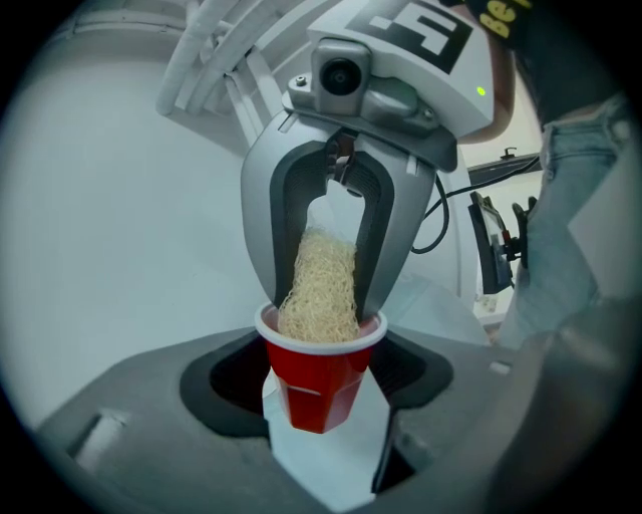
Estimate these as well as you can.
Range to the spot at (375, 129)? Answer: 78 millimeters or so.
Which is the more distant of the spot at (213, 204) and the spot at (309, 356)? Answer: It would be the spot at (213, 204).
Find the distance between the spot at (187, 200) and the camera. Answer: The camera is 596 millimeters from the spot at (187, 200).
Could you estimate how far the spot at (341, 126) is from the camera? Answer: It's 84 millimeters away.
